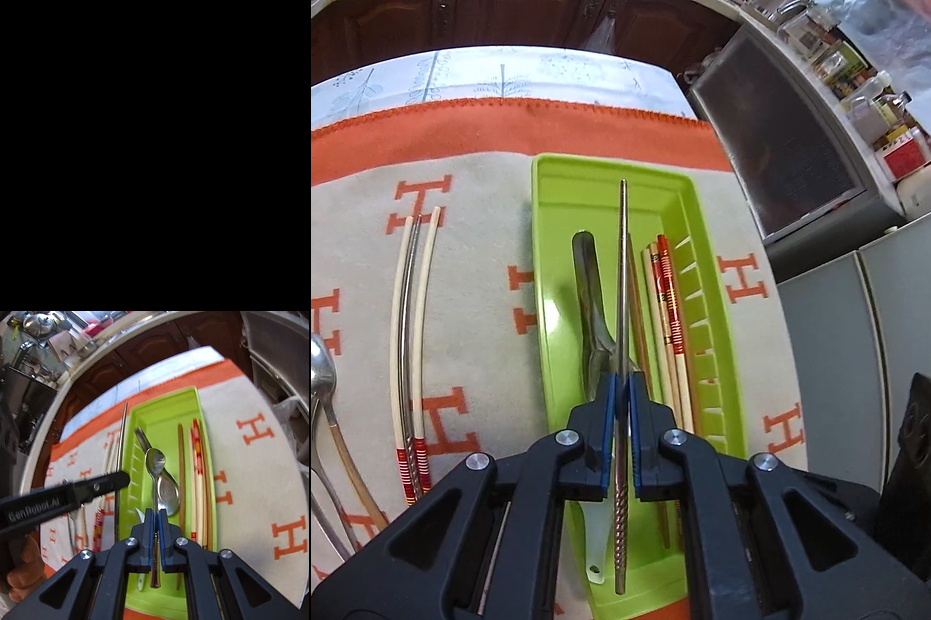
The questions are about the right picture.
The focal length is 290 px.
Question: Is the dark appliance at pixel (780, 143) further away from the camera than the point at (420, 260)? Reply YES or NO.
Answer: YES

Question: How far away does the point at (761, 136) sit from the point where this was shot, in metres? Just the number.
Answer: 0.54

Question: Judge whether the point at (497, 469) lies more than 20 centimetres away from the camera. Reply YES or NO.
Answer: NO

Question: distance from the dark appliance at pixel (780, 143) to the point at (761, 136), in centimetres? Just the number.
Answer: 6

